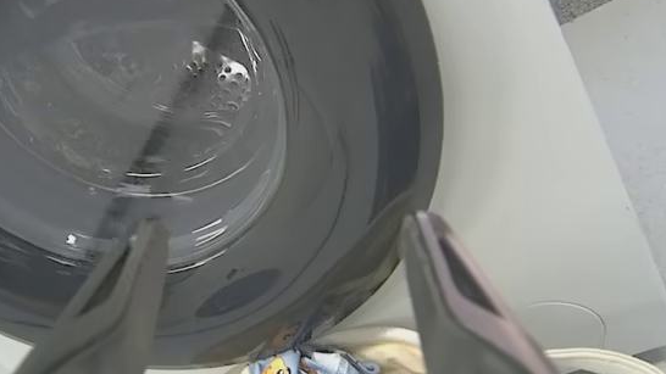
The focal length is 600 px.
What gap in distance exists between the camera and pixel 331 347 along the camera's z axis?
0.522 meters

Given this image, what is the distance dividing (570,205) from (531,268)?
2.71 inches

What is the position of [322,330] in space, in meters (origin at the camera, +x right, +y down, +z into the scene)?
(-0.010, 0.116, 0.497)

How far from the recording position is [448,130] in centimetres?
42.6

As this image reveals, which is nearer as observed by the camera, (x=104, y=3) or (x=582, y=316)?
(x=104, y=3)

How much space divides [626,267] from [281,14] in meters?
0.352

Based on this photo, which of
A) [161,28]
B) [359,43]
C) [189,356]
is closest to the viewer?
[359,43]

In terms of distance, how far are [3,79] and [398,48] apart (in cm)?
30.8

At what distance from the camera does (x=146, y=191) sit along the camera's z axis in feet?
1.647

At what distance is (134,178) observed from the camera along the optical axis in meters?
0.494

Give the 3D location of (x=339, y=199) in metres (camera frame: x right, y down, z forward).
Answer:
(0.004, 0.008, 0.424)

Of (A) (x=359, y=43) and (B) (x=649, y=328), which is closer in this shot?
(A) (x=359, y=43)

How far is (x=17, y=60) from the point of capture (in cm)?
42.7

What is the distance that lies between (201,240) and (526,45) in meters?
0.293

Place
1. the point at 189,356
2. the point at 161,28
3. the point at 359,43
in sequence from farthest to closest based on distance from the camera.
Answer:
the point at 189,356
the point at 161,28
the point at 359,43

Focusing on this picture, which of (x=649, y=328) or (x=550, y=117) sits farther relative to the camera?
(x=649, y=328)

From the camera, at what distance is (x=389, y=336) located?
0.502 meters

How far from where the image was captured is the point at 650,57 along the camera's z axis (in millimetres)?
916

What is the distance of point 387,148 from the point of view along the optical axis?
0.388m

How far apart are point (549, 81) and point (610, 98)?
1.833 ft

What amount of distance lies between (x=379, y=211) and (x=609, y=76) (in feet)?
2.209

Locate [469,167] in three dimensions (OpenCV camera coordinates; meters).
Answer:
(0.098, -0.015, 0.444)

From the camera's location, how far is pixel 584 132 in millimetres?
427
